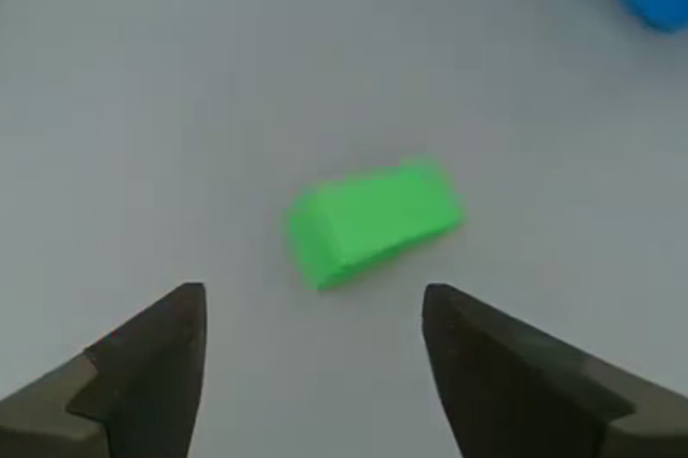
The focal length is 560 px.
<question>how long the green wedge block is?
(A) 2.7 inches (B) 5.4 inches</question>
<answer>A</answer>
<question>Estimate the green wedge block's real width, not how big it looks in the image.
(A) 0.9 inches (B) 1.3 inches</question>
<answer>B</answer>
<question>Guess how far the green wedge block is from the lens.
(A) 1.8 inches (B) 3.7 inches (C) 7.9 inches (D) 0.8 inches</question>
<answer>C</answer>
